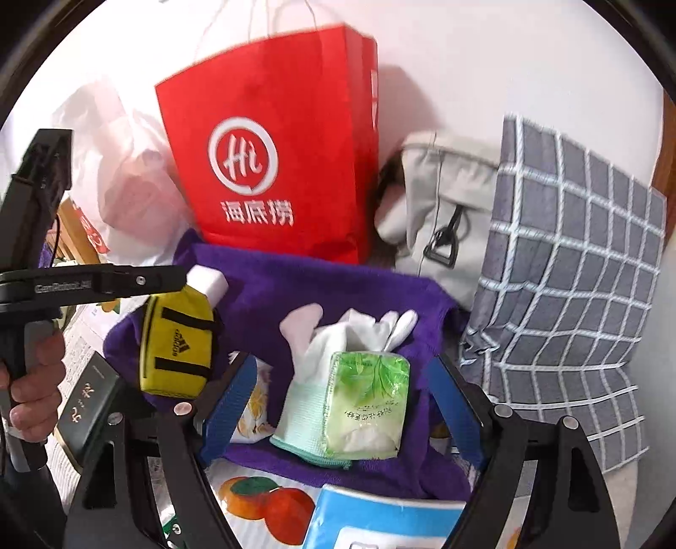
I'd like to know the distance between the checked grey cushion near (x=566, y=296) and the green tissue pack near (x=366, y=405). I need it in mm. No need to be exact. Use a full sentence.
The distance separating the checked grey cushion near (x=566, y=296) and the green tissue pack near (x=366, y=405) is roughly 187 mm.

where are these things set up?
they're on a cluttered surface, partly covered with printed sheets, up against a white wall.

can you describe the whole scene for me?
a purple cloth is spread out in the middle with pale gloves and a green and white packet on it, and a yellow item with black straps sits on its left. behind it are a white plastic bag, a red paper bag, a light grey bag with a black clip, and a grey checked fabric item on the right. a black gripper with blue pads comes in from the bottom, and a hand holds a black device at the left edge.

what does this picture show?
a gripper reaching over a cluttered spot with a purple cloth, gloves, a green packet, a yellow adidas item and some bags against a wall.

